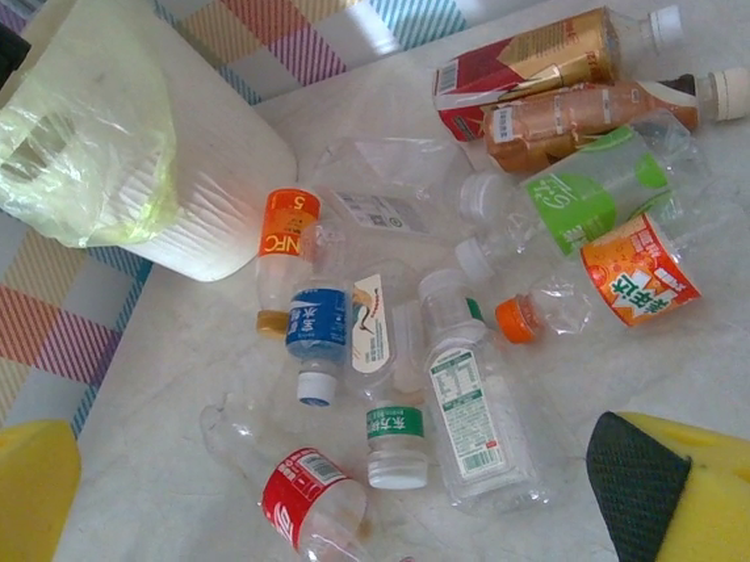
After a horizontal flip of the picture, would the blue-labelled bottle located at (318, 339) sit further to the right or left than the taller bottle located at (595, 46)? Right.
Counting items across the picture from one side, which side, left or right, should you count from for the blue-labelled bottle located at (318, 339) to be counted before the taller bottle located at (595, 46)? Left.
